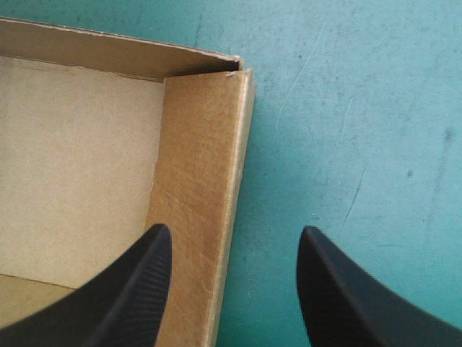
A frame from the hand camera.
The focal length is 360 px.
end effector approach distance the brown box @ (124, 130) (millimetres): 164
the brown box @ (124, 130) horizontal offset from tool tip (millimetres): left 84
